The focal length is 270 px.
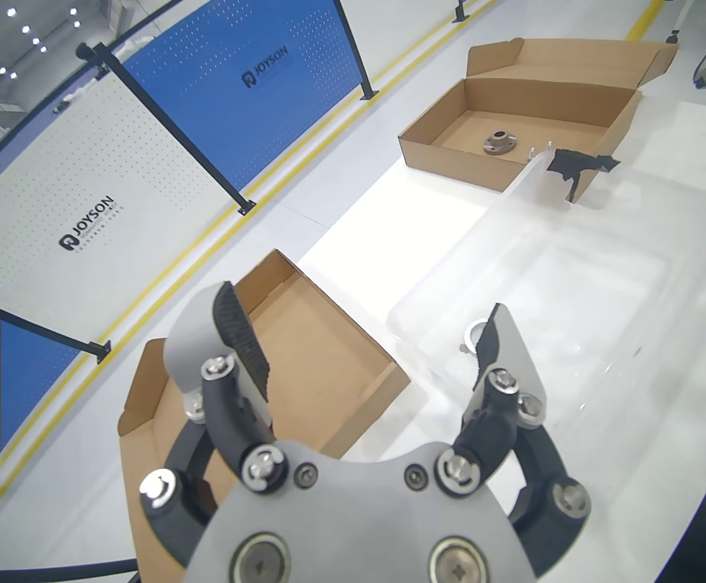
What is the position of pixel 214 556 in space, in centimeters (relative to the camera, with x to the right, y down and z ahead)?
(-2.6, 5.0, 4.6)

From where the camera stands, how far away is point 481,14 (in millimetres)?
2176

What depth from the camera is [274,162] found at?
6.386 feet

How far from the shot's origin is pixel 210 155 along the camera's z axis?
5.377 feet

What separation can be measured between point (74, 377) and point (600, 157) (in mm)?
2449

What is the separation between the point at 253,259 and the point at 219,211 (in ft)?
1.977

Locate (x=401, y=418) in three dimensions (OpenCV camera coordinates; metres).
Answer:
(0.061, 0.150, 0.311)

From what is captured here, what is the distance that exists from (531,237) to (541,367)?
0.598ft

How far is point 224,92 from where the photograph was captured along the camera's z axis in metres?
1.541

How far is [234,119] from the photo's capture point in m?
1.649

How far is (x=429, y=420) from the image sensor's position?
29.8cm

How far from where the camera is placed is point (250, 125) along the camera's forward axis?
1.729 metres

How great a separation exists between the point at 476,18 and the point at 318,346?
3.327m

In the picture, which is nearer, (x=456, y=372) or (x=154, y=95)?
(x=456, y=372)

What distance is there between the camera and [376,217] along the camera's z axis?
503 millimetres

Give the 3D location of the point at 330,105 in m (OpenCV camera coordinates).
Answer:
(-0.151, -1.474, 2.023)

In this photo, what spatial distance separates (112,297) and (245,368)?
2.047 meters

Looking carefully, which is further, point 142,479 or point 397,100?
point 397,100

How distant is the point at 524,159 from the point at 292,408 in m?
0.541

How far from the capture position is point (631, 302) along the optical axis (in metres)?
0.272

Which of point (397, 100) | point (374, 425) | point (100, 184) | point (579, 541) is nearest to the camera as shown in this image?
point (579, 541)

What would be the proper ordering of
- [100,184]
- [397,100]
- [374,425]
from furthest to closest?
[397,100]
[100,184]
[374,425]

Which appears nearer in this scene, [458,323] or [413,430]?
[413,430]
